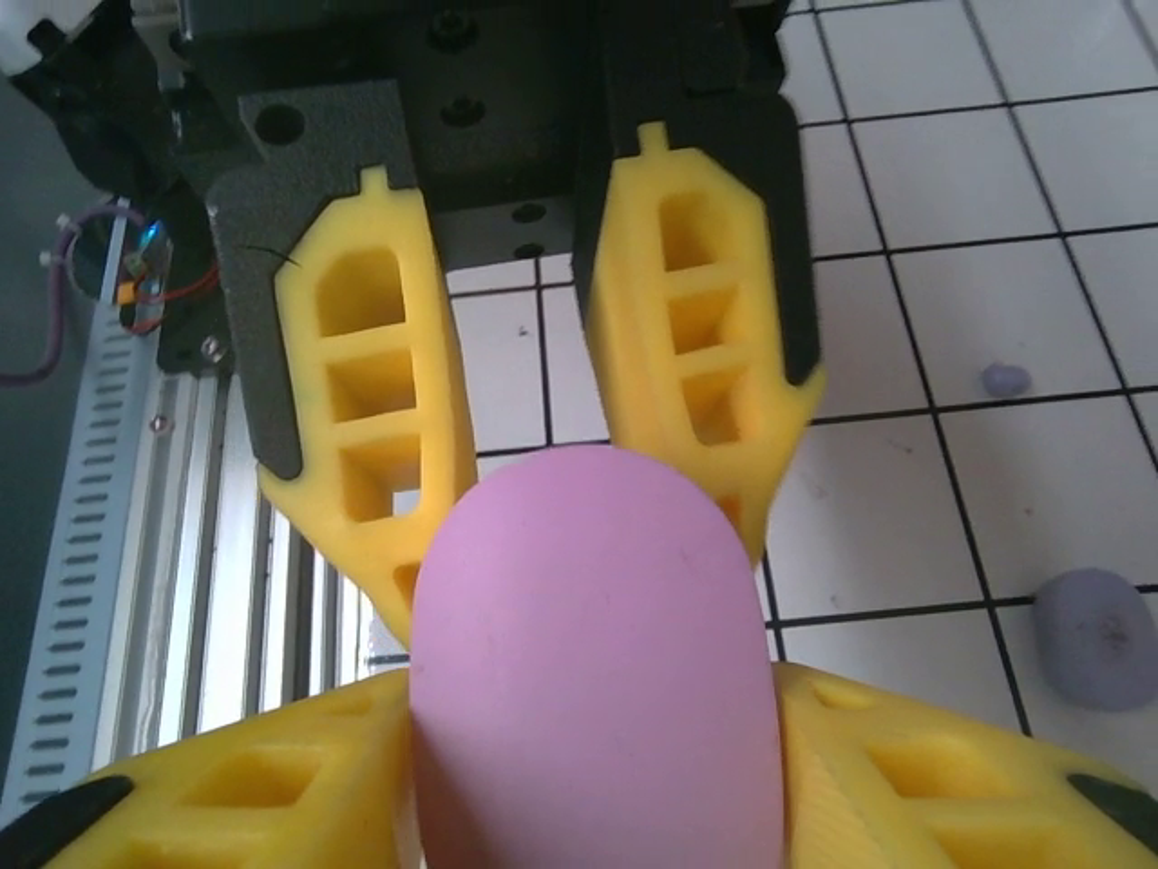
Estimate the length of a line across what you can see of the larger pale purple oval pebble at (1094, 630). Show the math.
Real size ≈ 5.8 cm
Opposite edges: (1094, 569), (1094, 708)
Size in the image = 708 - 569 = 139 px
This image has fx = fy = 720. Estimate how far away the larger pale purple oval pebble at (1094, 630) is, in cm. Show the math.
Distance = focal length × real size / size in the image = 720 × 5.8 / 139 = 30.0 cm
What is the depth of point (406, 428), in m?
0.09
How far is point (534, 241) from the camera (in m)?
0.14
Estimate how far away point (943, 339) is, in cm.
38.4
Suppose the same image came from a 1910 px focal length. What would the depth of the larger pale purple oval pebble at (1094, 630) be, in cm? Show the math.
Distance = focal length × real size / size in the image = 1910 × 5.8 / 139 = 79.7 cm
